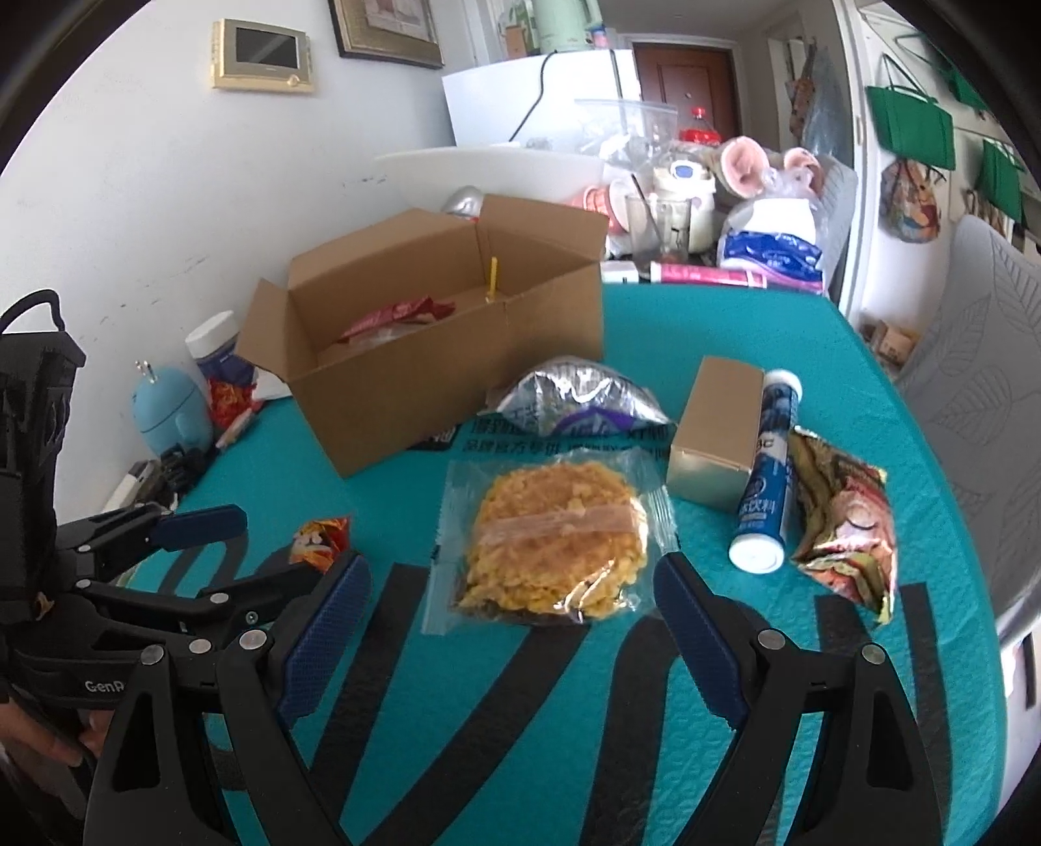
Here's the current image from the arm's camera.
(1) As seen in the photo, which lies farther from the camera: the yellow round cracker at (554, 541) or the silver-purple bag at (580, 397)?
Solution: the silver-purple bag
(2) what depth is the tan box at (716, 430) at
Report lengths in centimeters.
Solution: 19.4 cm
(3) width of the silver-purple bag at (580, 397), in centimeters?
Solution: 4.9 cm
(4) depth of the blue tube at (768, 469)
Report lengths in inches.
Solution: 7.0 in
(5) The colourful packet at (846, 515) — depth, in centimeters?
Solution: 12.4 cm
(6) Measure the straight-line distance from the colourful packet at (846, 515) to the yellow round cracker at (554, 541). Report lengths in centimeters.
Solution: 13.3 cm
